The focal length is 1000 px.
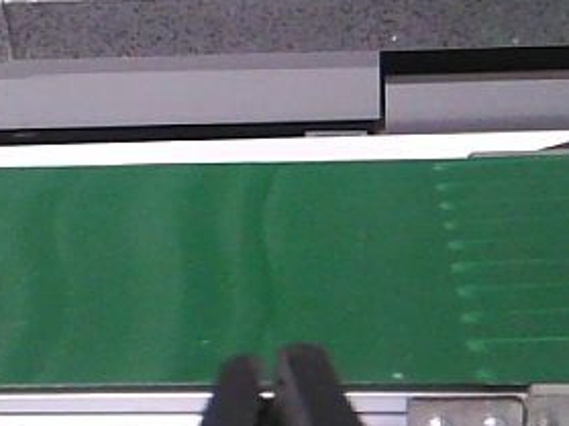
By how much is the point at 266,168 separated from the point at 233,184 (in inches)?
0.74

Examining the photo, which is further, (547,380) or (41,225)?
(41,225)

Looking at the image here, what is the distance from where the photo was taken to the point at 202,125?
2.064 feet

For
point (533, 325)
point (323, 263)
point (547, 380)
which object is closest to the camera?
point (547, 380)

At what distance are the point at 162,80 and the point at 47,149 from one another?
0.087 metres

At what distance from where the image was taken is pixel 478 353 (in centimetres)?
31.1

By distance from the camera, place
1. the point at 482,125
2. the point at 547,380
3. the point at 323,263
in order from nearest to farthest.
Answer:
the point at 547,380 < the point at 323,263 < the point at 482,125

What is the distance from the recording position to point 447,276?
35.0cm

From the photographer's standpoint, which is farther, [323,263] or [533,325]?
[323,263]

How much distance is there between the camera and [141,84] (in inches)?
24.16

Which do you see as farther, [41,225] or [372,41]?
[372,41]

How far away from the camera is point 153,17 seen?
580 mm

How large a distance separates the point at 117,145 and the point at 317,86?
132 millimetres

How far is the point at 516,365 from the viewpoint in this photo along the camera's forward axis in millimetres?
305

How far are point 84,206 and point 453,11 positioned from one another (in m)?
0.264

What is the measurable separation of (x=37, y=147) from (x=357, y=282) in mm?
343

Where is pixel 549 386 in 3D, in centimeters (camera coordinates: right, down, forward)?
(7.6, 5.0, 29.6)

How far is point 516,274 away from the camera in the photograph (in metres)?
0.349

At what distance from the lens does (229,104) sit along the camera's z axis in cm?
61.9

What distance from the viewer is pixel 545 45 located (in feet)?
1.887

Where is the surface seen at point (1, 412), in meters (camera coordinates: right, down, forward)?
(-0.087, 0.061, 0.310)

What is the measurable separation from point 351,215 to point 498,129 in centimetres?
25.9

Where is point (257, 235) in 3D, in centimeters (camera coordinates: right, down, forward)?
(-1.0, 0.8, 38.0)
